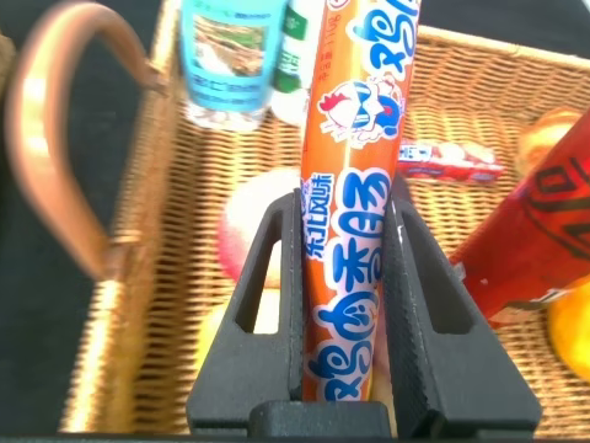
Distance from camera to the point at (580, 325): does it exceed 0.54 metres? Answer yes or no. No.
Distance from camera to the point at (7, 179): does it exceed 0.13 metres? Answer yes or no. Yes.
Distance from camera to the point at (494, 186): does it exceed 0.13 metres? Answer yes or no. Yes.
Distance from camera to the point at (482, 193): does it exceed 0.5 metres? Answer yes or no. No.
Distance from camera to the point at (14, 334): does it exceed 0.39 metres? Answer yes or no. No.
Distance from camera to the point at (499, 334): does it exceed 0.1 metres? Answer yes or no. Yes.
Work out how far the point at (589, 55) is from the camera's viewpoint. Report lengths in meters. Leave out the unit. 0.463
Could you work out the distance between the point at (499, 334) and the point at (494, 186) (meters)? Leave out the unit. 0.124
